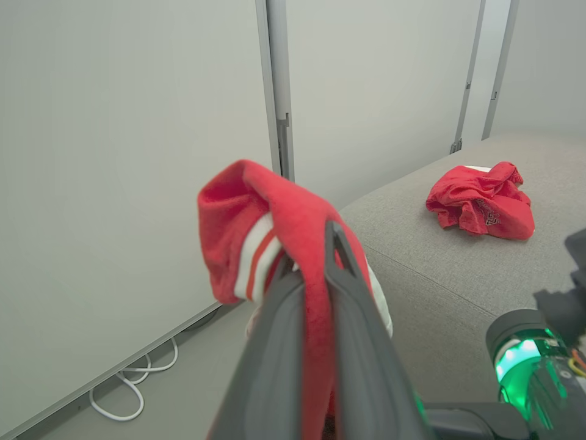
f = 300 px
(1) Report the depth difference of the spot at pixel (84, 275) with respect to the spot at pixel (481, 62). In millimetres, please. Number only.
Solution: -646
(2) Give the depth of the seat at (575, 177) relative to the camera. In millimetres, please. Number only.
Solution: 595
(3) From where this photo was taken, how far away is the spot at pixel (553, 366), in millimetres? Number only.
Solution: 117
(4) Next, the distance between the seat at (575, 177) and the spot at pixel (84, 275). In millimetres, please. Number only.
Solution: 1033
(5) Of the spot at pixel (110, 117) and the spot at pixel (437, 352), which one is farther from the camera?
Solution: spot at pixel (110, 117)
